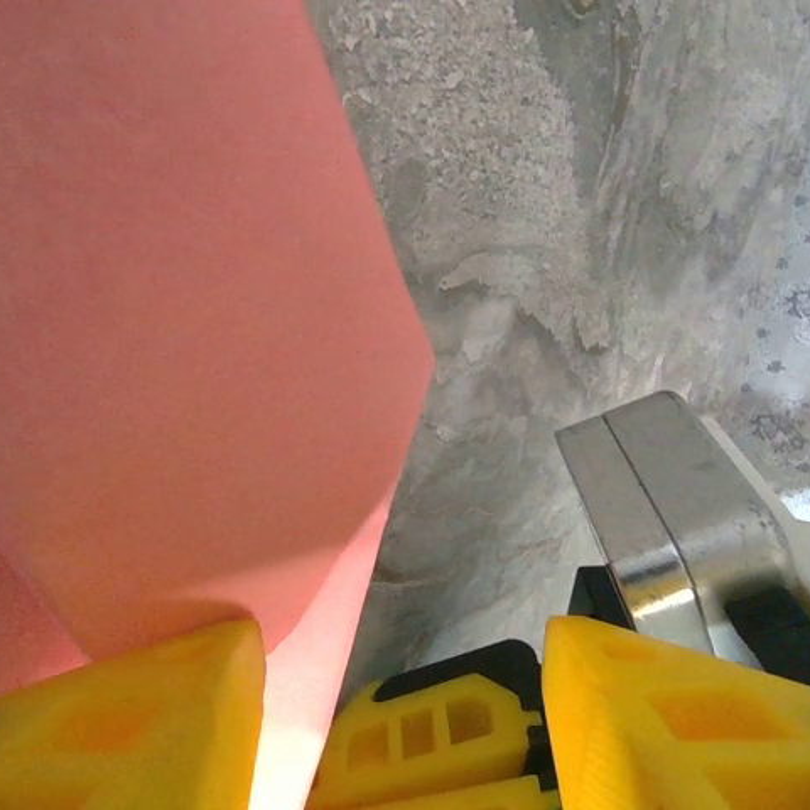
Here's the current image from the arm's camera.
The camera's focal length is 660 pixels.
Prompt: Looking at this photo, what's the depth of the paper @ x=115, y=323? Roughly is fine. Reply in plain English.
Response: The camera is 65 millimeters from the paper @ x=115, y=323.

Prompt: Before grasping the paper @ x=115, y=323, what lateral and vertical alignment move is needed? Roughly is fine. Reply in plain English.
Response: You'd go 29 millimeters left and 51 millimeters up.

